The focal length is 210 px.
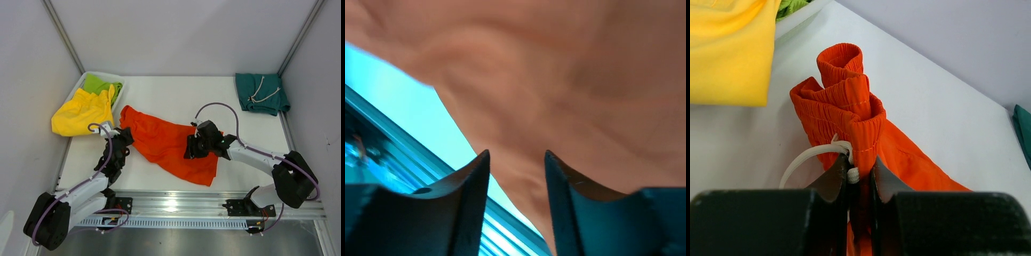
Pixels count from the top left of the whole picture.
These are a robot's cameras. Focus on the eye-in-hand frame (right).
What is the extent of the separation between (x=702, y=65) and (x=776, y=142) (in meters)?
0.135

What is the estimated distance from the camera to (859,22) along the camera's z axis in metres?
0.498

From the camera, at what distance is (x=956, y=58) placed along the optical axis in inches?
23.08

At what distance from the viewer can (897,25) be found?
21.03 inches

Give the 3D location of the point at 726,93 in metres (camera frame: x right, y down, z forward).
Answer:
(-0.094, -0.023, 0.143)

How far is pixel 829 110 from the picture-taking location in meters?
0.143

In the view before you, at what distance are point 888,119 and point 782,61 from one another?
0.668 ft

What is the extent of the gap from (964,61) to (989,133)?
0.215 metres

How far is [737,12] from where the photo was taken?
0.161 m

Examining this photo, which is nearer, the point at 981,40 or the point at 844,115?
the point at 844,115

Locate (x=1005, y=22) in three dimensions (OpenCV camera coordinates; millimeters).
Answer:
(348, -252, 495)

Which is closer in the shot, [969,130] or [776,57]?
[776,57]

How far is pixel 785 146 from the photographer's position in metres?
0.259

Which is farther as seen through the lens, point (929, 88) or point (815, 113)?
point (929, 88)

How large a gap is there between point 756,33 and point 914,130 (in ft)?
1.034

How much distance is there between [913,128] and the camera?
0.404 m

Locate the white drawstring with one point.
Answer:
[803, 155]

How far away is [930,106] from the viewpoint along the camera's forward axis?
0.473m
